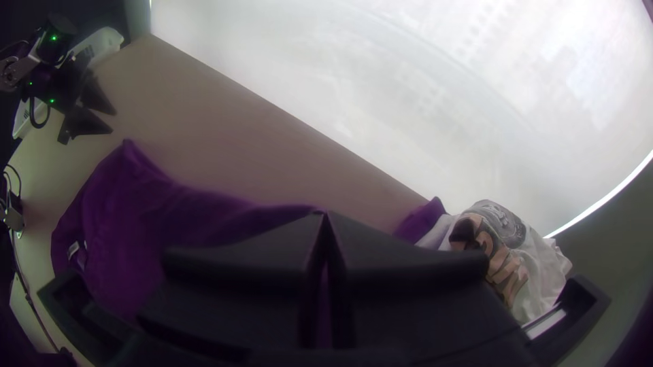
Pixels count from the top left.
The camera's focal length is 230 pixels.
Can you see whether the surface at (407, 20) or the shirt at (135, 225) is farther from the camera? surface at (407, 20)
